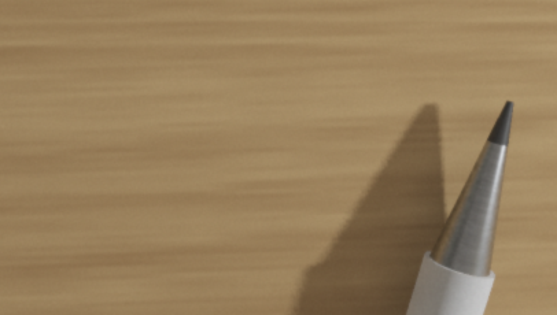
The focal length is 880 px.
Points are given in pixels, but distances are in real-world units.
The point at 0,214 and the point at 317,130 are 2.6 in apart.
The camera is separated from the point at 17,289 by 7.2 in.
From the point at 421,262 to the point at 390,77 it is 1.5 in.
The point at 421,262 appears at a camera distance of 7.2 in.
